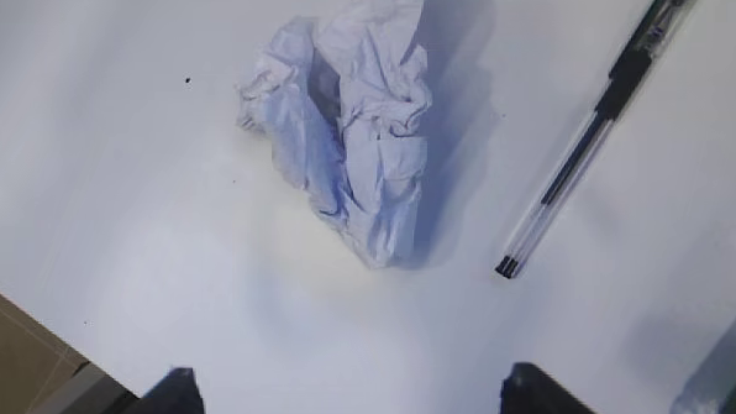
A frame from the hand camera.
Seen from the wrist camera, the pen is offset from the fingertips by 0.137 metres right.
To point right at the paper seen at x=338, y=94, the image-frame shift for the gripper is up.
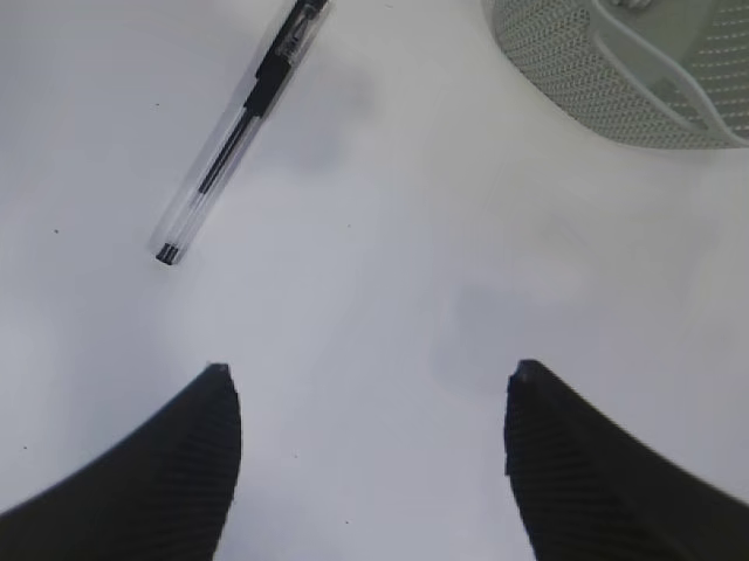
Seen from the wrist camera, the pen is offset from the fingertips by 0.032 metres left.
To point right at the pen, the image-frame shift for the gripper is up.
